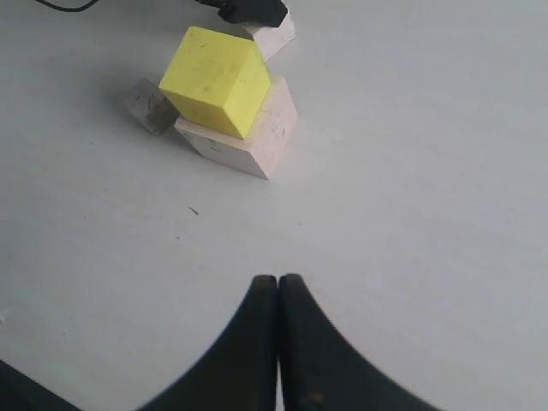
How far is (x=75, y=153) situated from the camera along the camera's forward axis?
0.51 meters

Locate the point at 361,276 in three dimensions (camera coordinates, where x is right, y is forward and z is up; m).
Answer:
(0.081, 0.387, -0.080)

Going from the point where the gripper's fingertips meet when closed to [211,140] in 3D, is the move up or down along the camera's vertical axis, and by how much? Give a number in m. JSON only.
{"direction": "up", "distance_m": 0.078}

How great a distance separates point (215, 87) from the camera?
322mm

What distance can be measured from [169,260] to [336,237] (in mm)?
173

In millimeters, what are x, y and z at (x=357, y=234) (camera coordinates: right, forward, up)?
(80, 400, -43)

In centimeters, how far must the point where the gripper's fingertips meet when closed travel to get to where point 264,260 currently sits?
29.6

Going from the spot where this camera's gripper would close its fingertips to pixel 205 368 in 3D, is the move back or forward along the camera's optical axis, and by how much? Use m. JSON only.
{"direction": "back", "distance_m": 0.047}

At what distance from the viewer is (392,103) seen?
1.422 feet

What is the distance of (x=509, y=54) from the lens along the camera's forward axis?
0.42 meters

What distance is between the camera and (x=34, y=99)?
550 millimetres

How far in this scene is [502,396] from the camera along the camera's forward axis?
33.4 cm

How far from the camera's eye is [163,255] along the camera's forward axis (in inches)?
17.34

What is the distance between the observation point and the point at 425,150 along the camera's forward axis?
0.41 metres

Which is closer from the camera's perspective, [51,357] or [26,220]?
[51,357]

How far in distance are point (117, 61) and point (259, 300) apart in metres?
0.51

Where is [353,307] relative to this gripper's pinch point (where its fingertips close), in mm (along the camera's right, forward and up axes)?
(70, 260, -73)

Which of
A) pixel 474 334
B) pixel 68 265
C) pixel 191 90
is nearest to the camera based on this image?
pixel 191 90

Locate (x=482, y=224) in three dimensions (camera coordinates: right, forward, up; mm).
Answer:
(185, 377, -31)

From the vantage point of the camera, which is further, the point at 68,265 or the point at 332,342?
the point at 68,265

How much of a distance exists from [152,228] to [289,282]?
368 millimetres

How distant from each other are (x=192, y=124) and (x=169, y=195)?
107 millimetres

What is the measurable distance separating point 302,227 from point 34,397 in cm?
31.7

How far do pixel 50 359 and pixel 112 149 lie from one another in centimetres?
23.2

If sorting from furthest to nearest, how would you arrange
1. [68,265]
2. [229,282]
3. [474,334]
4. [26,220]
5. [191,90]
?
[26,220] → [68,265] → [229,282] → [474,334] → [191,90]

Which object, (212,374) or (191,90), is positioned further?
(191,90)

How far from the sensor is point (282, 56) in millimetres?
482
